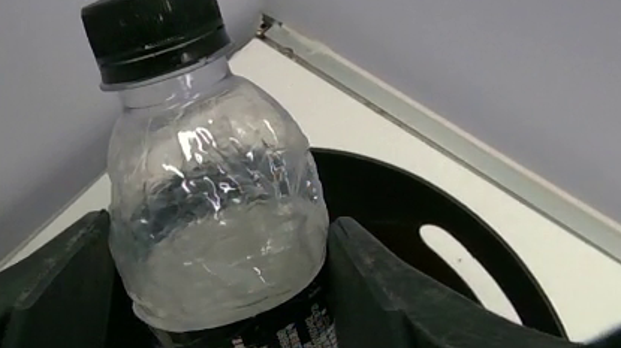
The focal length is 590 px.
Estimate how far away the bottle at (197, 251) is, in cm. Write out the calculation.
Actual size ≈ 4.7 cm
Edges: (116, 262), (325, 236)
Size in pixels = sqrt((325 - 116)^2 + (262 - 236)^2) = 211 px
Depth = focal length * actual size / size in pixels = 590 * 4.7 / 211 = 13.1 cm
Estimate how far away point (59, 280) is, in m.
0.102
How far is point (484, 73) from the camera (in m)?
0.522
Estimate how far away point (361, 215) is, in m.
0.274
